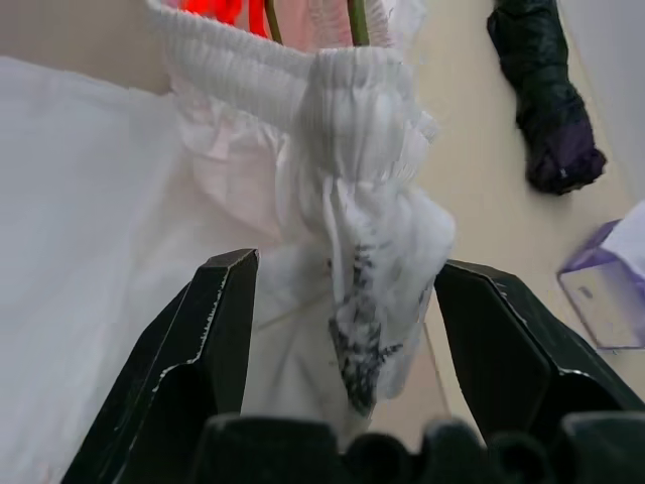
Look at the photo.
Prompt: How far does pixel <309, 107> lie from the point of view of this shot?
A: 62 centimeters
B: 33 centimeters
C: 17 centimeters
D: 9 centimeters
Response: D

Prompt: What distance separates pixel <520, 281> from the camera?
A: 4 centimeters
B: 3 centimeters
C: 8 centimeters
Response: C

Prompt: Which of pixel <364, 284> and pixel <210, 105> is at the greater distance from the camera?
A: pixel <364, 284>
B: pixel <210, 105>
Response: B

